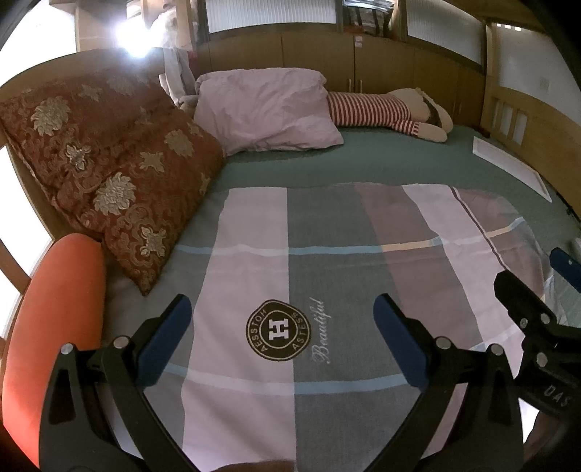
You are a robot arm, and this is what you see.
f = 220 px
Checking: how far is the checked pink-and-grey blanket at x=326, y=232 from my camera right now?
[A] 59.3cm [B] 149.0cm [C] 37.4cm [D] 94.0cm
[C] 37.4cm
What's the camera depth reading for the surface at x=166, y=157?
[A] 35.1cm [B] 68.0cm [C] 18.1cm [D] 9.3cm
[A] 35.1cm
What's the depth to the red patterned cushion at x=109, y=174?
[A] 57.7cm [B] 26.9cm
[B] 26.9cm
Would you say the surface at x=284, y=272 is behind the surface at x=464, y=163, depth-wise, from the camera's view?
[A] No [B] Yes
[A] No
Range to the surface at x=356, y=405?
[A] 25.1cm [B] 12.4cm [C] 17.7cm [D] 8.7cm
[C] 17.7cm
